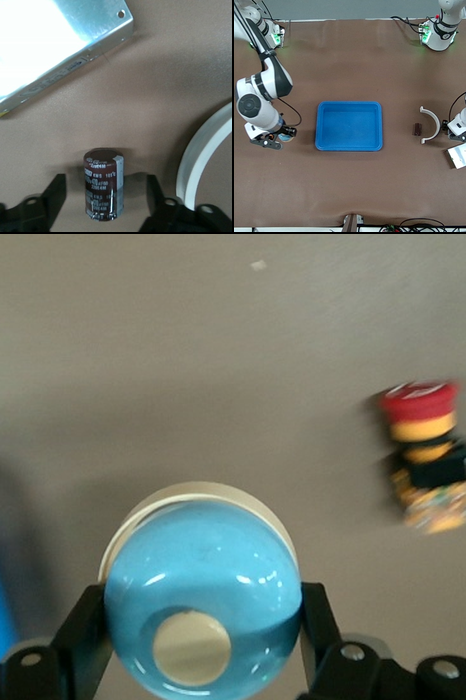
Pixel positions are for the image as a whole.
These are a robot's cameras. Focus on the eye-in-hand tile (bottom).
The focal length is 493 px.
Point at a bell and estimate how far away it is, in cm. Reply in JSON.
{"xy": [209, 564], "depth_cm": 12.8}
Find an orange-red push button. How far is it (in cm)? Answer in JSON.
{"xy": [424, 455], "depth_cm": 25.9}
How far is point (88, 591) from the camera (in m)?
0.149
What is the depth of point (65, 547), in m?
0.289
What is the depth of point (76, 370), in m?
0.273
